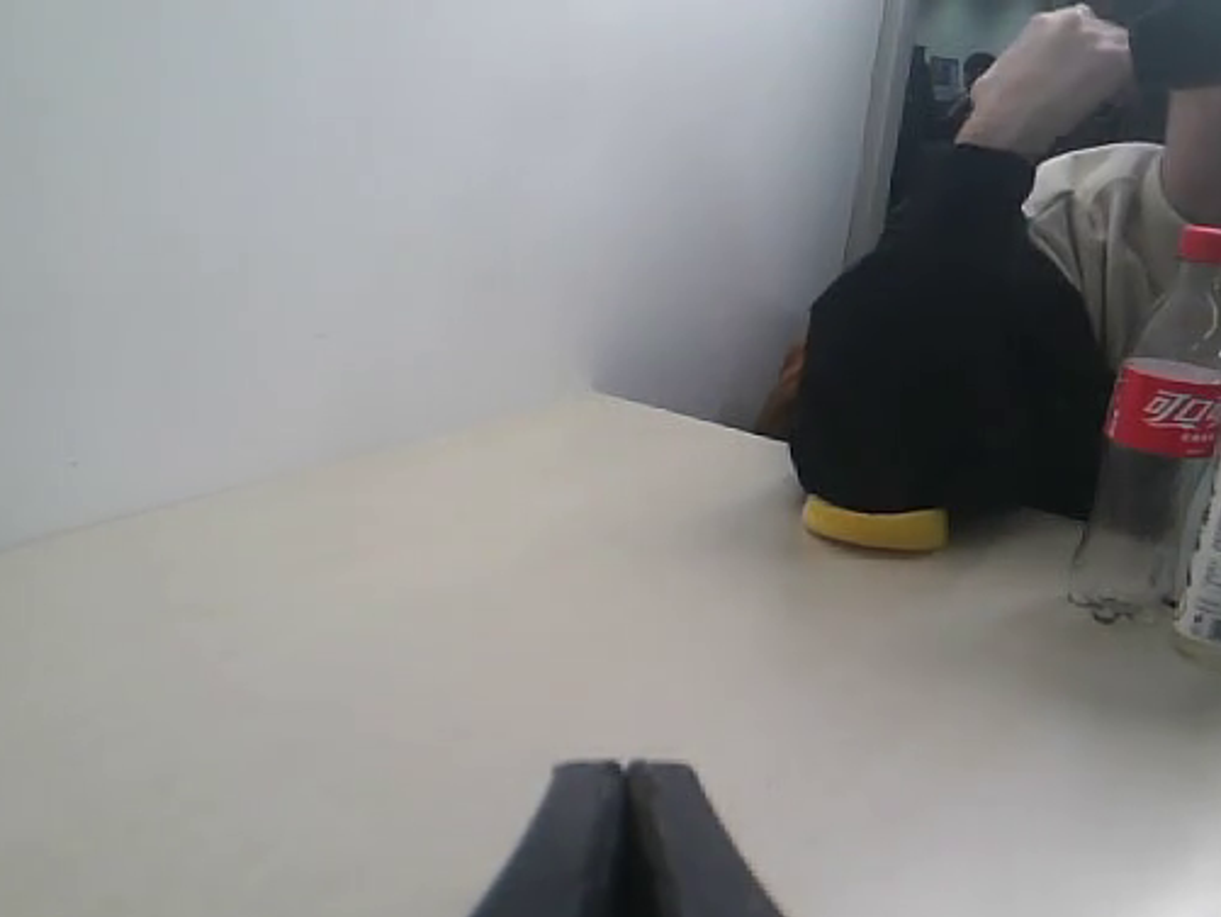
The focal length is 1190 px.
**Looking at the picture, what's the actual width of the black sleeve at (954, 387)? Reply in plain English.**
Edge to edge, the black sleeve at (954, 387) spans 21.9 centimetres.

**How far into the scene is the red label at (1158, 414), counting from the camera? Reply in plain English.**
The red label at (1158, 414) has a depth from the camera of 67.6 centimetres.

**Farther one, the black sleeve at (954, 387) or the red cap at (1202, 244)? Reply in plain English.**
Of the black sleeve at (954, 387) and the red cap at (1202, 244), the one with the larger depth is the black sleeve.

